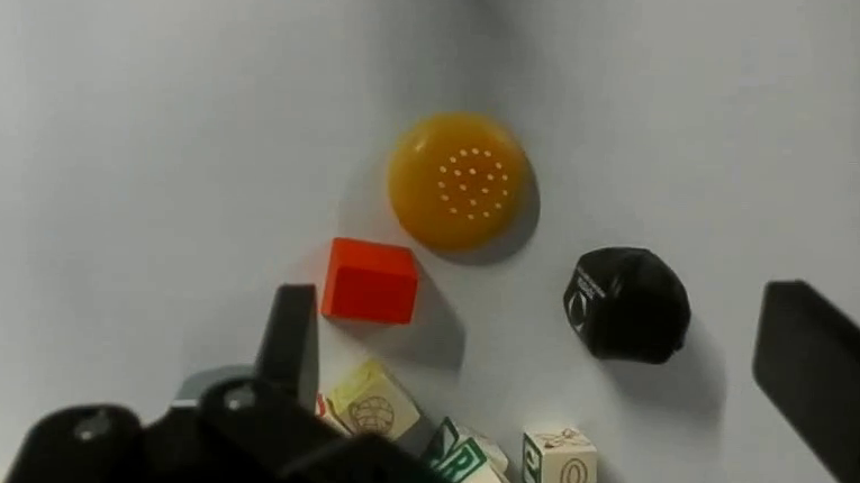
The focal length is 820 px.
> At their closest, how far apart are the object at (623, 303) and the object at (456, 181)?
4 centimetres
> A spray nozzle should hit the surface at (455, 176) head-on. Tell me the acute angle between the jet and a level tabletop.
87°
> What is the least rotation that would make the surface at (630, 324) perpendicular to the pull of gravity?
18°
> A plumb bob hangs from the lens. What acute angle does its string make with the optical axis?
15°
